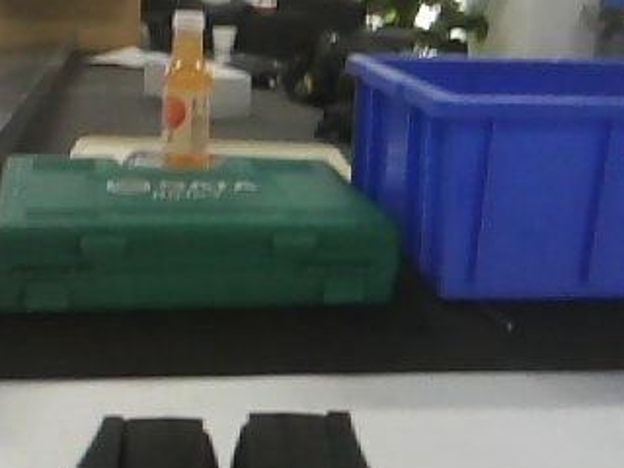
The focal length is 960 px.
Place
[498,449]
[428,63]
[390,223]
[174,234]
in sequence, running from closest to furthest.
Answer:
[498,449] < [174,234] < [390,223] < [428,63]

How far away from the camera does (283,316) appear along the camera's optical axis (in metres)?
0.791

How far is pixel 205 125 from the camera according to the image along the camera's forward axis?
1.227 metres

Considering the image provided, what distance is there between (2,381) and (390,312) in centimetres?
32.0

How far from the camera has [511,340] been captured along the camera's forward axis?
0.812 meters

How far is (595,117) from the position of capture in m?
0.801

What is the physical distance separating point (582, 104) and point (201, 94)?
548mm

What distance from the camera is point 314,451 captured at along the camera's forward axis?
10.6cm

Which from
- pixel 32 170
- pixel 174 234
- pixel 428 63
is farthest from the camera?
pixel 428 63

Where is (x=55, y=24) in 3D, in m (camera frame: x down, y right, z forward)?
(-0.557, -0.678, 2.508)

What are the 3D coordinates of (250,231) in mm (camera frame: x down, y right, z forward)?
(-2, -49, 771)

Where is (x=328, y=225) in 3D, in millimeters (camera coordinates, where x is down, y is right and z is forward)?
(-7, 14, 785)

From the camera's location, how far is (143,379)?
73.7 cm

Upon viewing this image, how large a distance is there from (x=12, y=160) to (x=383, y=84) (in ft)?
1.207

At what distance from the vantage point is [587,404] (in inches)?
29.52

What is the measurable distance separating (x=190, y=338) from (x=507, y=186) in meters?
0.289

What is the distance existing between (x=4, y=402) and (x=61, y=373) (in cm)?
5.4

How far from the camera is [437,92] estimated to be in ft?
2.670

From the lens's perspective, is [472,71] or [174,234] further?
[472,71]

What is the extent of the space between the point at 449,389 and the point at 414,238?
158 mm

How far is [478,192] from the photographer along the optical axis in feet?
2.652

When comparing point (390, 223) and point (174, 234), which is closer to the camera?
point (174, 234)

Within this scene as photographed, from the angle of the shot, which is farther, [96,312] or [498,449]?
[96,312]
